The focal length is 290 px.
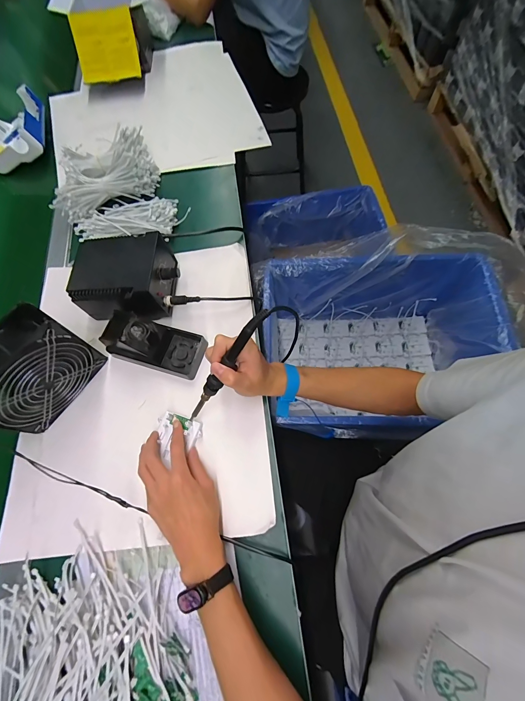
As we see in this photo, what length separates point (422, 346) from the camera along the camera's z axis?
2.939 feet

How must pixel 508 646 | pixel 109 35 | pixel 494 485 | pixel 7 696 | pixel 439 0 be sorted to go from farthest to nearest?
pixel 439 0, pixel 109 35, pixel 7 696, pixel 494 485, pixel 508 646

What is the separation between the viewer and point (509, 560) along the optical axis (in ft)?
0.655

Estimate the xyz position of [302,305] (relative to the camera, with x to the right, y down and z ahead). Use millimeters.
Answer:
(111, -126, 838)

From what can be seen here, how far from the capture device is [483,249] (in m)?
0.675

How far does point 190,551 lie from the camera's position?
1.075 feet

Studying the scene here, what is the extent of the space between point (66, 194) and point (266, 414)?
559 mm

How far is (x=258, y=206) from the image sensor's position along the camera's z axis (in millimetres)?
1137

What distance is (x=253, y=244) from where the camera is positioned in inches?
43.36

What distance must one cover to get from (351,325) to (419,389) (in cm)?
54.8

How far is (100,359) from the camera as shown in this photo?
1.531ft

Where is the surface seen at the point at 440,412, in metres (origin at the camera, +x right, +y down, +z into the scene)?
(0.235, 0.084, 0.393)

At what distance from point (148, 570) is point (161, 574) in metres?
0.020

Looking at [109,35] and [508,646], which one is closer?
[508,646]

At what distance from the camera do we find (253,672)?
273 millimetres

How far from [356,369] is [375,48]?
6.787 feet

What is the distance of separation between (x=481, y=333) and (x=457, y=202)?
1050 millimetres

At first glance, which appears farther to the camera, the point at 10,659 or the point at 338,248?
the point at 338,248

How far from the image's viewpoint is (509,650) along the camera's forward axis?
0.567ft

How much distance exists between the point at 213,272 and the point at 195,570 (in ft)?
1.469

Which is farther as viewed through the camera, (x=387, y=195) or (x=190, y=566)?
(x=387, y=195)

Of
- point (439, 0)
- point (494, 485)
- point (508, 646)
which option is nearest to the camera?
point (508, 646)

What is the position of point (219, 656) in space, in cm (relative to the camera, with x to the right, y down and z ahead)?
(-4.4, 30.9, 28.3)
